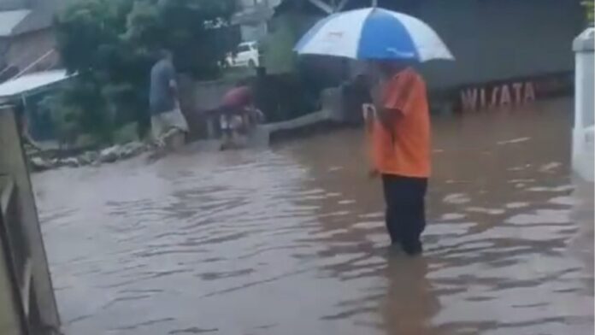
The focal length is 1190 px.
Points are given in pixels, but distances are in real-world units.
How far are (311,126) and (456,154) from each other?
5.81 m

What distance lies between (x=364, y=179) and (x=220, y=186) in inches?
65.3

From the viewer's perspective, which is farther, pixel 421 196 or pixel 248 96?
pixel 248 96

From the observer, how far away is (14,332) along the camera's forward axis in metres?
4.92

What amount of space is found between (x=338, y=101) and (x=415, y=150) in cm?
1251

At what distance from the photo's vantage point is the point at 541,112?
19422 millimetres

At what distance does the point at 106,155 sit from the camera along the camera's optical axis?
59.3 ft

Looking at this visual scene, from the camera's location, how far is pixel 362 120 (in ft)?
66.0

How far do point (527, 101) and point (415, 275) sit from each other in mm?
14905

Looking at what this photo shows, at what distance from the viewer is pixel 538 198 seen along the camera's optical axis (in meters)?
9.98

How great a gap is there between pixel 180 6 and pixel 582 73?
12.4 metres

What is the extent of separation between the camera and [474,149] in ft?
47.3

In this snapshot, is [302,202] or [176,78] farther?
[176,78]

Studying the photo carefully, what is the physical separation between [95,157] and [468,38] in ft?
27.5

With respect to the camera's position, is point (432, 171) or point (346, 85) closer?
point (432, 171)

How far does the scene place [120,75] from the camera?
2300cm

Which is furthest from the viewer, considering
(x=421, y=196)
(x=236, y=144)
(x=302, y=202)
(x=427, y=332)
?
(x=236, y=144)

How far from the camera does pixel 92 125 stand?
77.6 feet

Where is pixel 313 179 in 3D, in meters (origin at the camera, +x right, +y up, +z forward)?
(0.17, -0.13, 12.98)

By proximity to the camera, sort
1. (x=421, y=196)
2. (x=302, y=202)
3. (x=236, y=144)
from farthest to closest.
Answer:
(x=236, y=144)
(x=302, y=202)
(x=421, y=196)

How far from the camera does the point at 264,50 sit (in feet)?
75.4

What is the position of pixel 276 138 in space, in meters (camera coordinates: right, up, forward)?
(-0.33, 0.45, 18.83)

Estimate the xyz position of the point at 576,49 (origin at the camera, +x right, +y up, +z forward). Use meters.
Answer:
(2.46, 1.04, 10.53)
